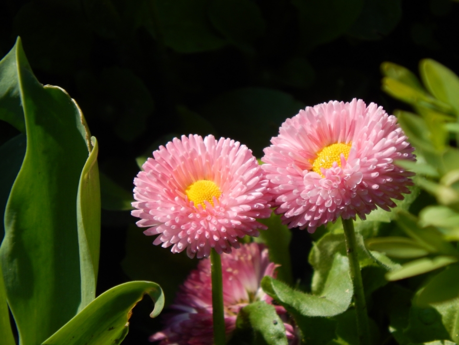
<question>Say the depth of the daisy center disc located at <330, 156>. Use mm. No need to be exact.</question>
<answer>193</answer>
<question>Please tell me how long the daisy center disc located at <330, 156> is. Use mm. No need to be exact.</question>
<answer>12</answer>
